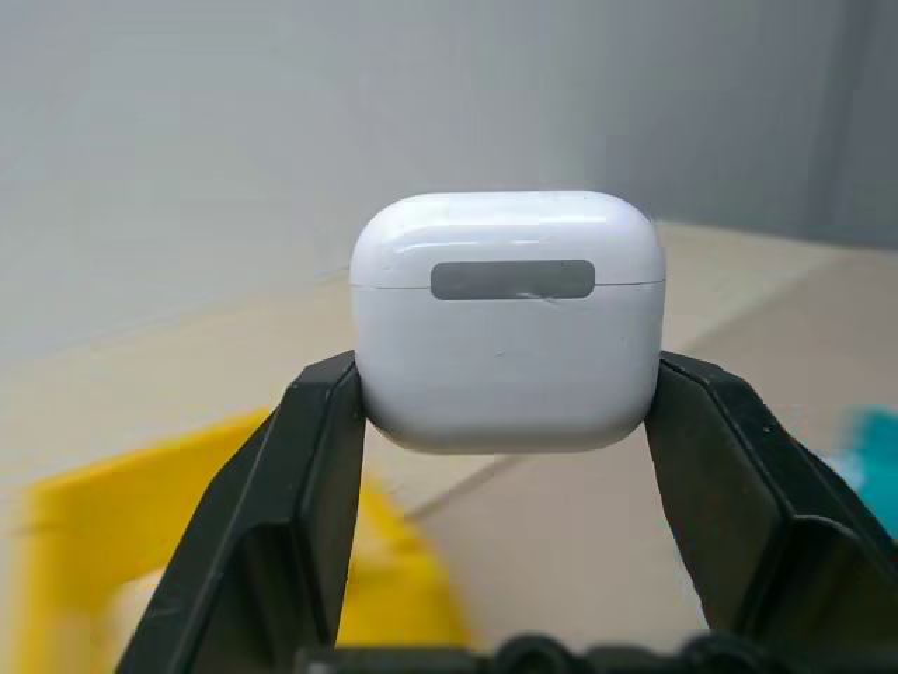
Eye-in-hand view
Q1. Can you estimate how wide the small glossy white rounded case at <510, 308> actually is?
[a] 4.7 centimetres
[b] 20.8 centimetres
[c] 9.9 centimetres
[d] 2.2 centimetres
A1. [a]

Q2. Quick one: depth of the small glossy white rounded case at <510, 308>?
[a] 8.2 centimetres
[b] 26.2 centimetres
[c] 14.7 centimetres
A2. [a]

